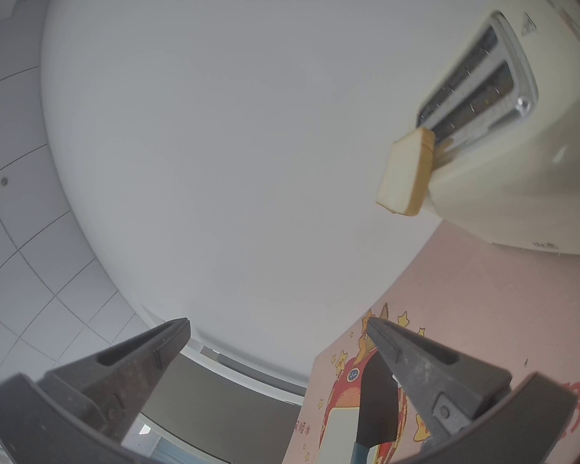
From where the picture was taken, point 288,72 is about 23.9 centimetres away.
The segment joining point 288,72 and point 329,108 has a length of 8.9 centimetres.
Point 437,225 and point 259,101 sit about 39.8 centimetres from each other.
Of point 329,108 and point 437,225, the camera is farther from point 437,225.
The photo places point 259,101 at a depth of 27.8 centimetres.
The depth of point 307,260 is 45.5 centimetres.
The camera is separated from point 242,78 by 25.9 centimetres.
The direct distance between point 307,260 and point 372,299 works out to 21.6 centimetres.
